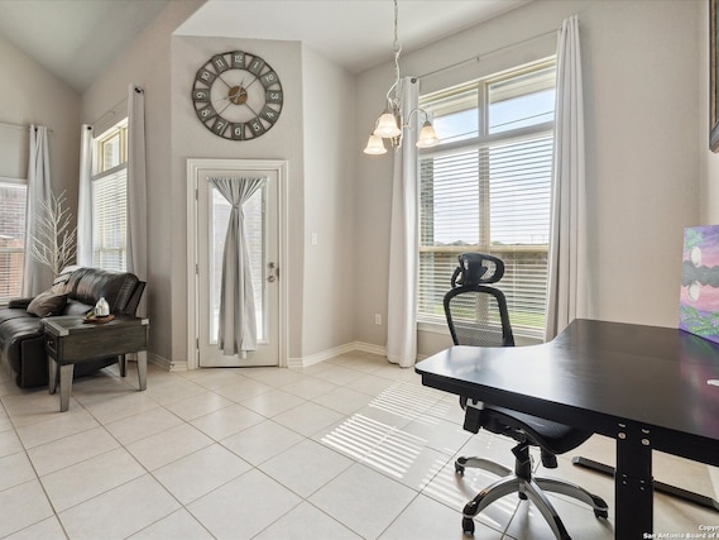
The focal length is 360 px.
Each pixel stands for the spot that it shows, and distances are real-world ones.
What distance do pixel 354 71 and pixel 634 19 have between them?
2.66 metres

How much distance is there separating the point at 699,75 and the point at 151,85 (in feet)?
15.6

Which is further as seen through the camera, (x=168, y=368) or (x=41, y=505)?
(x=168, y=368)

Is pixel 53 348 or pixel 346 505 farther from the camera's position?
pixel 53 348

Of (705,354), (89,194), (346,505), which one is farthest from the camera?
(89,194)

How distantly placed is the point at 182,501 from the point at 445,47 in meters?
4.18

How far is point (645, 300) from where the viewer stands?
103 inches

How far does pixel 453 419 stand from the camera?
2607mm

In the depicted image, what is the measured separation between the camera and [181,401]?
112 inches

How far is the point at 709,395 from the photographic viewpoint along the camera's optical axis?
3.37ft

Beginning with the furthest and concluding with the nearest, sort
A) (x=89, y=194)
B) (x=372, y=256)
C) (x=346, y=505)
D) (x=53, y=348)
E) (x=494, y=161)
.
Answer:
(x=89, y=194) > (x=372, y=256) > (x=494, y=161) > (x=53, y=348) > (x=346, y=505)

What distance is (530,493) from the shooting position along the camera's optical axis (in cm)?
157

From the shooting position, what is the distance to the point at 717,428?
2.72 ft

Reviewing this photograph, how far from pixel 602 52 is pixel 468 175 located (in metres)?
1.31

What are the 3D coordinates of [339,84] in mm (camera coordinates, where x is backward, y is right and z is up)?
(-4100, -237, 2137)

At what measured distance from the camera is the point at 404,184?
3702 millimetres

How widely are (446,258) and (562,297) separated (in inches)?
47.3

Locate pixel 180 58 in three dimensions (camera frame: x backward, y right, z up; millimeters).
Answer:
(-3500, -1794, 2106)

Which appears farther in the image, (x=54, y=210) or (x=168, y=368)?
(x=54, y=210)

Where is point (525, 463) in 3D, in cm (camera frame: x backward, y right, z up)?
(-164, 75, -88)

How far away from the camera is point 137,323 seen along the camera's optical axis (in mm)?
2998

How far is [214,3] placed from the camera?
3025 millimetres

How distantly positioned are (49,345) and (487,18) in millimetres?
4693
